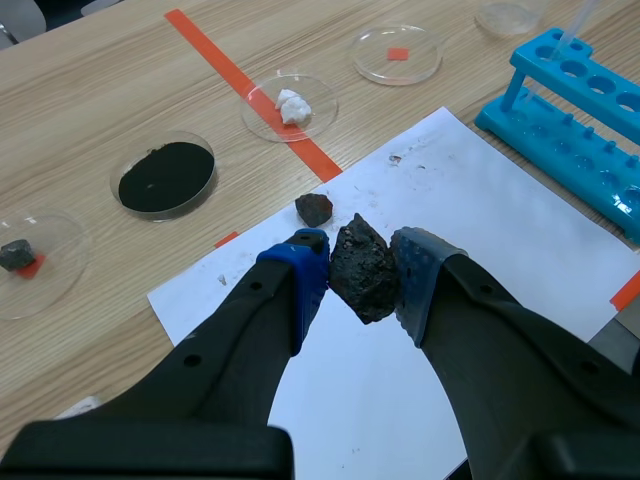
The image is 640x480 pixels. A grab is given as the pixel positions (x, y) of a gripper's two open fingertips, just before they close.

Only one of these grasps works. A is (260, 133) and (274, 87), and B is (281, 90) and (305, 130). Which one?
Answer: B

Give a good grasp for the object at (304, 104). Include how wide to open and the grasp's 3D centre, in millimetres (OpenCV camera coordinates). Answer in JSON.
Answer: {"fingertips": [[268, 116], [318, 102]], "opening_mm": 49, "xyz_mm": [-28, -129, 367]}

